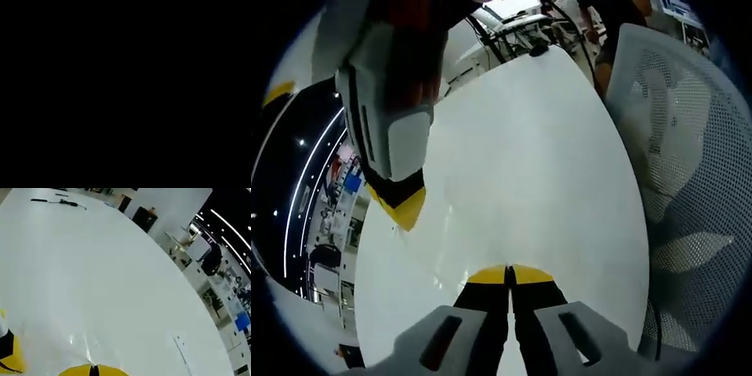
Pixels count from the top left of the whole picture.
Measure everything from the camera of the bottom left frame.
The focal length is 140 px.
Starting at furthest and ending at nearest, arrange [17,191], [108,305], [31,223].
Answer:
[17,191], [31,223], [108,305]

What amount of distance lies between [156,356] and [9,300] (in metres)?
0.401

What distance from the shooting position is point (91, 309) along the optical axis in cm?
32.9

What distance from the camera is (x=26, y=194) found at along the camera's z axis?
671mm

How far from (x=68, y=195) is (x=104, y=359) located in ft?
4.519

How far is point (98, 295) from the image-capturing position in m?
0.378

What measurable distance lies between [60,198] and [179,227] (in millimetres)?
1831

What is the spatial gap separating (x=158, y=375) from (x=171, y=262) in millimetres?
898

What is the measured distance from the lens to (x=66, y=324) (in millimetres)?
264

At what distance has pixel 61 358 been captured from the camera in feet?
0.677

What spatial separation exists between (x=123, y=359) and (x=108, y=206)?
155.5 cm

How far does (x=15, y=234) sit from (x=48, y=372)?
45.4 cm

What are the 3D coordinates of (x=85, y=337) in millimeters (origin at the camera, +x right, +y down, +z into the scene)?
(-83, 120, 268)

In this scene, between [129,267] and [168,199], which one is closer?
[129,267]

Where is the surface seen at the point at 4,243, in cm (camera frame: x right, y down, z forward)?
(-36.6, -14.0, 29.9)

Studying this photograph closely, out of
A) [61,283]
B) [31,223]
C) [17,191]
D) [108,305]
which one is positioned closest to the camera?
[61,283]

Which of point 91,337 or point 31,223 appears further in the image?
point 31,223

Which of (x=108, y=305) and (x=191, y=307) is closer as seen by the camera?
(x=108, y=305)

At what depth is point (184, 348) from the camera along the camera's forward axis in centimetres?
43.8

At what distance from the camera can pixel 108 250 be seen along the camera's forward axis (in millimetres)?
603

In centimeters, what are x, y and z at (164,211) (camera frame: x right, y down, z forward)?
(72.0, -118.2, 204.1)

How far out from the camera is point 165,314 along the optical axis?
506 millimetres

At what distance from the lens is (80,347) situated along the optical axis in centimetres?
24.6
